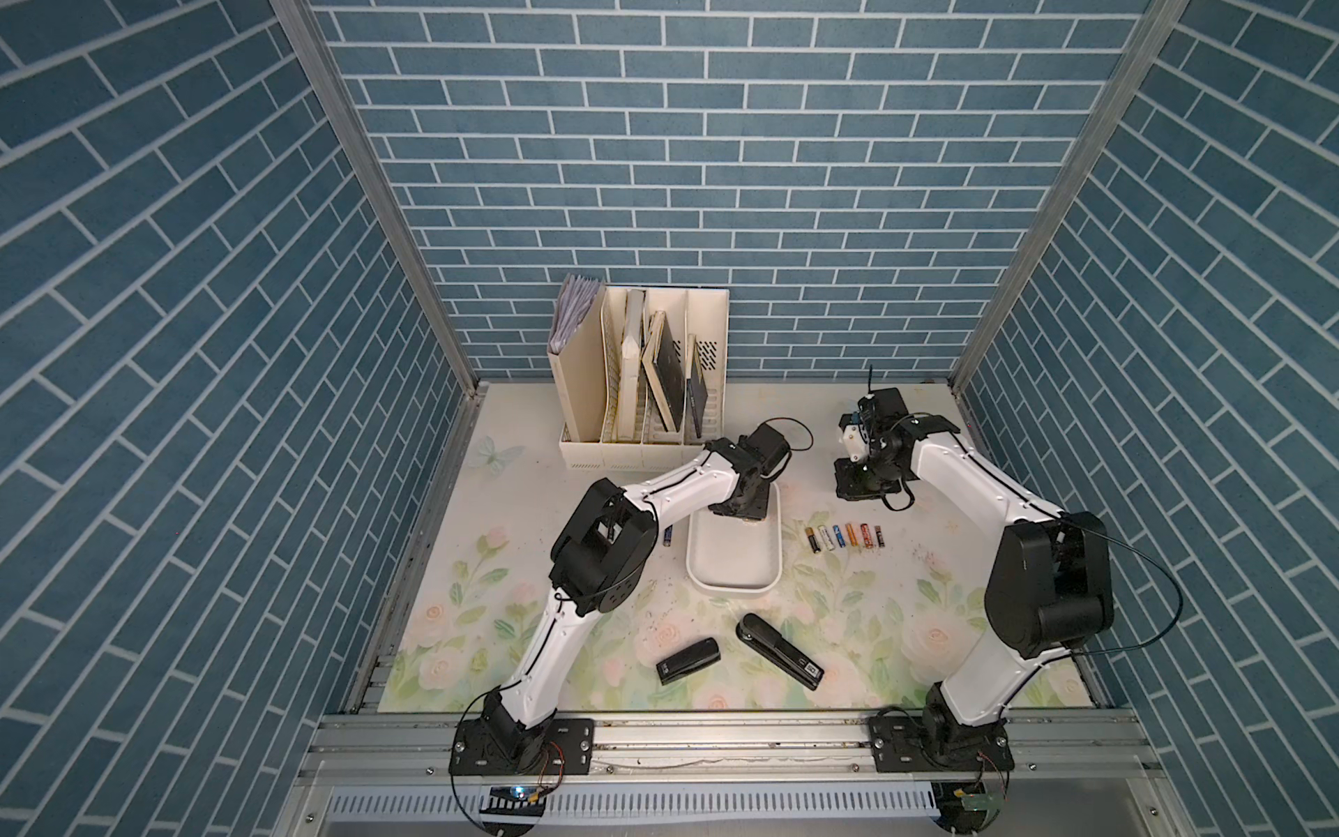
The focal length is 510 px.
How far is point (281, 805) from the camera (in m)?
0.706
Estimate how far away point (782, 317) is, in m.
1.131
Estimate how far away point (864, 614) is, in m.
0.883
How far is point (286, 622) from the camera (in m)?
0.706
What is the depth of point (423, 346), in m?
1.079
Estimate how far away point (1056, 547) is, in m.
0.523
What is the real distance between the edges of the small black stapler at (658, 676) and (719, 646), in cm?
10.6
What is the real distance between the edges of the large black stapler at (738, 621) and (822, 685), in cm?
15.9
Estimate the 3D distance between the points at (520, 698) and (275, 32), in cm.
94.4
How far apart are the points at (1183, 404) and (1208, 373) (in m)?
0.049
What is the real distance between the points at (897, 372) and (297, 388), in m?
1.191
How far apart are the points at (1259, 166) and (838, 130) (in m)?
0.522
